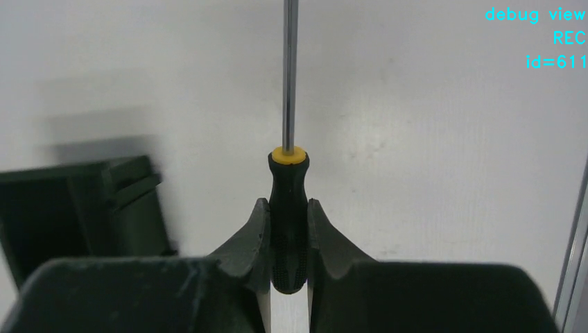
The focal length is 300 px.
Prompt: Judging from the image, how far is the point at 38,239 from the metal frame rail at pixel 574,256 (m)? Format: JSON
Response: {"value_m": 0.528}

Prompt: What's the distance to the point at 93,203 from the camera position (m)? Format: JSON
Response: {"value_m": 0.246}

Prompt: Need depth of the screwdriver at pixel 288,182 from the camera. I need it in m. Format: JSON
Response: {"value_m": 0.126}

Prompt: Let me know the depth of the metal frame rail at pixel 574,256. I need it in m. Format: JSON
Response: {"value_m": 0.301}

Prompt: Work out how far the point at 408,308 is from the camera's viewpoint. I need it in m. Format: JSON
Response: {"value_m": 0.031}

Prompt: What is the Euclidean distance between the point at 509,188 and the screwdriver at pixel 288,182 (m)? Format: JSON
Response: {"value_m": 0.265}

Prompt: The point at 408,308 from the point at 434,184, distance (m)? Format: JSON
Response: {"value_m": 0.288}

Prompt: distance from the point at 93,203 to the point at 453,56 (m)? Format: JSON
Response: {"value_m": 0.332}

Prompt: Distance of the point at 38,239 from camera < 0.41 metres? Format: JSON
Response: {"value": true}

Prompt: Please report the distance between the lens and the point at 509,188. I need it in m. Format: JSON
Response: {"value_m": 0.287}

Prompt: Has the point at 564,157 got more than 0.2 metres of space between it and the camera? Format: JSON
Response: {"value": true}

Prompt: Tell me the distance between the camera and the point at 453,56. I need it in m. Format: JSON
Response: {"value_m": 0.260}

